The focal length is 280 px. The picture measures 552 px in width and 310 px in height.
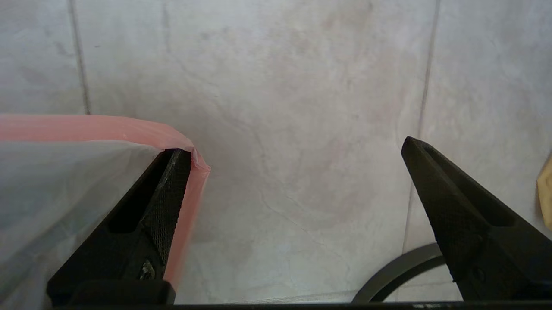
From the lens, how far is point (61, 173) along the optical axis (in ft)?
0.670

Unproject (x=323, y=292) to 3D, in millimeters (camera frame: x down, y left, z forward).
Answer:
(154, -53, 310)

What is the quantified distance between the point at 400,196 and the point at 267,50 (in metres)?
0.199

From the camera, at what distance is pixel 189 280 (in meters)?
0.280

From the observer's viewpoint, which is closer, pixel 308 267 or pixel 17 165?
pixel 17 165

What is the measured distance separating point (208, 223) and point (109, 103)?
0.135 meters

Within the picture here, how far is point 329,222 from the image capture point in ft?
0.937

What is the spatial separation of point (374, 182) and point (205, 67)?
19.3cm

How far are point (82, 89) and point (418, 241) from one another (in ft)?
1.186

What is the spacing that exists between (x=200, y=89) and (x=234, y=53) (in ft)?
0.134

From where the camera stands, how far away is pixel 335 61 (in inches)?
9.46

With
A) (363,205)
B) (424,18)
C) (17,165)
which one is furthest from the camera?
(363,205)

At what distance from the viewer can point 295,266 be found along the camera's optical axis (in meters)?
0.294

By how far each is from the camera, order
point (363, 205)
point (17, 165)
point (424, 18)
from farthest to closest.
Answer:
point (363, 205)
point (424, 18)
point (17, 165)

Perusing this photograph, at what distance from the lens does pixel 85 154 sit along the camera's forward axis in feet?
0.674

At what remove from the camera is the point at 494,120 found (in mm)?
281

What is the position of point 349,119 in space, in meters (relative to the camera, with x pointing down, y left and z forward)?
(-0.034, -0.068, 0.257)

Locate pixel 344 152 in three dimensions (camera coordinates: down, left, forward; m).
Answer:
(-0.003, -0.065, 0.266)

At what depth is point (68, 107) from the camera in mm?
219

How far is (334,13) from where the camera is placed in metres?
0.229

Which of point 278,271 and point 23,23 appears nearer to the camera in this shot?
point 23,23

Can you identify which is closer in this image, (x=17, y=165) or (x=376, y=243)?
(x=17, y=165)

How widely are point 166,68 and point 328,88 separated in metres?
0.138
